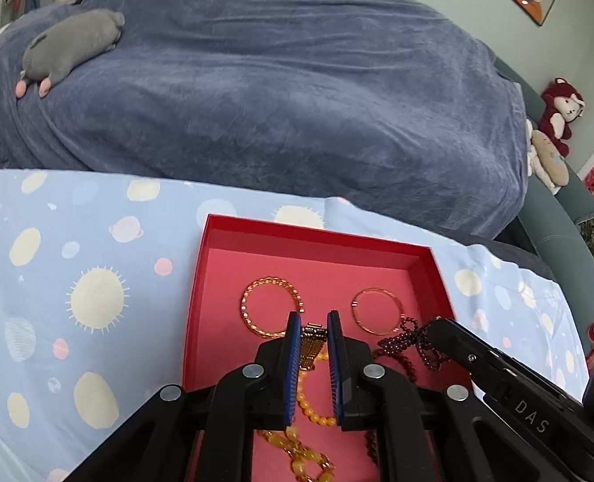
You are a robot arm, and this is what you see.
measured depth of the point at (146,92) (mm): 553
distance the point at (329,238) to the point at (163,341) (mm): 179
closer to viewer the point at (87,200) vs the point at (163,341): point at (163,341)
